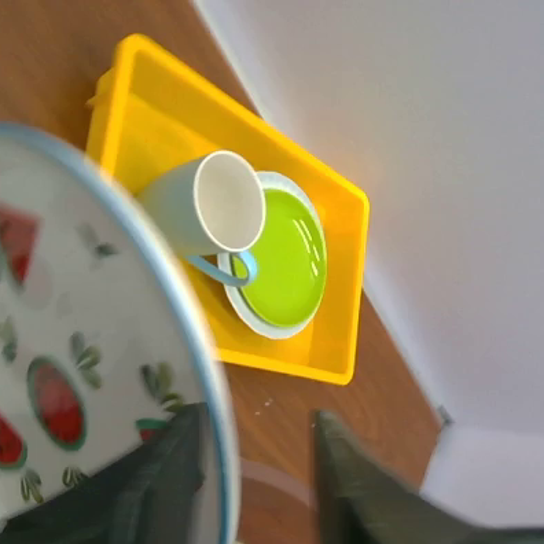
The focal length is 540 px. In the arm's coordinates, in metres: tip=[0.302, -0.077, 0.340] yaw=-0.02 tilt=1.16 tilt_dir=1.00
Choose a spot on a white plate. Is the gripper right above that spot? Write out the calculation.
White plate: pixel (58, 329)
Going straight down, the gripper lands at: (135, 411)
Offset right in the picture ≈ -0.008 m
Offset up in the picture ≈ 0.029 m
Picture right, in the arm's axes = (cos(yaw), sin(yaw)) = (cos(-0.02), sin(-0.02)) = (1.000, -0.020)
Picture up, in the arm's axes = (-sin(yaw), cos(yaw)) = (0.020, 1.000)
Move = offset right · picture right + offset up · picture up = -0.008 · (1.000, -0.020) + 0.029 · (0.020, 1.000) = (-0.007, 0.029) m
Target = tip + move = (0.302, -0.077) + (-0.007, 0.029) = (0.295, -0.048) m
Distance to move = √((-0.007)² + 0.029²) = 0.030 m
Lined up (within 0.02 m)? 0.030 ≥ 0.02, so no
